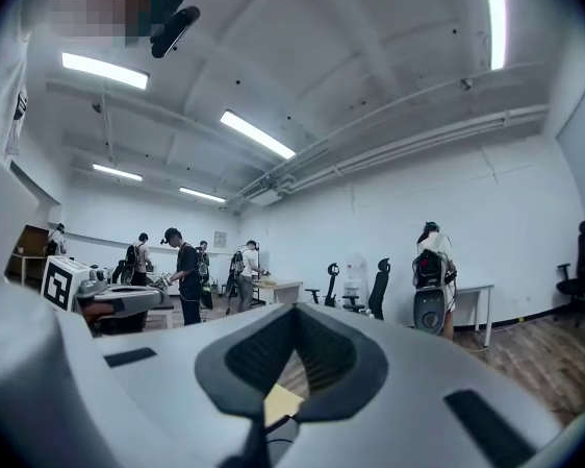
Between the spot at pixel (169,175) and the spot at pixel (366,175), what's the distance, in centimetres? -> 420.0 centimetres.
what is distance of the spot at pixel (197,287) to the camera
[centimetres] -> 172.3 centimetres.
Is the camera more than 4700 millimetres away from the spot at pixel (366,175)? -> No.
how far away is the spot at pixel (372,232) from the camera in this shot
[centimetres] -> 236.6 centimetres.
